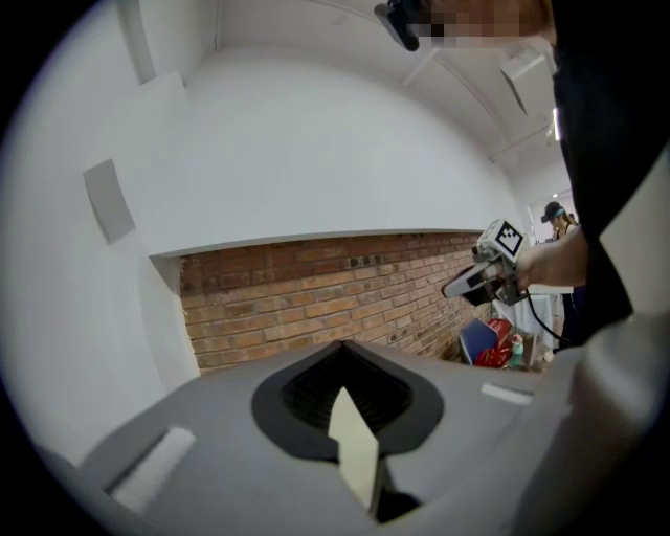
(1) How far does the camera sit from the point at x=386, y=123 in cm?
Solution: Maybe 72.3 centimeters.
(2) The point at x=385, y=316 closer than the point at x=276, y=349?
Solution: No.
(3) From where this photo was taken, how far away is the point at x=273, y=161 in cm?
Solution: It's roughly 47.4 centimeters from the lens.
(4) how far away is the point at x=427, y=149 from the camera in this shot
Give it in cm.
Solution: 83.7 centimeters.
